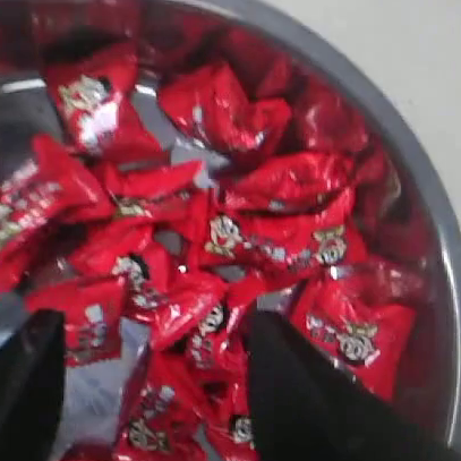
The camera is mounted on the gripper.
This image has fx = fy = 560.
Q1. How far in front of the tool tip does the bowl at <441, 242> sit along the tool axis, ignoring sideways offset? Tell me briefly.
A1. It's 53 mm.

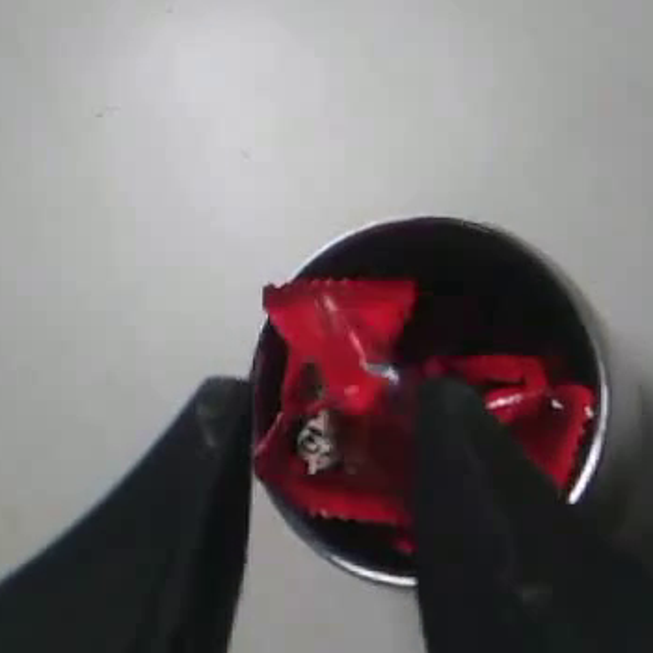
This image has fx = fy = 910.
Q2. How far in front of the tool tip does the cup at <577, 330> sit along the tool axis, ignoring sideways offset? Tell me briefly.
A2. It's 41 mm.

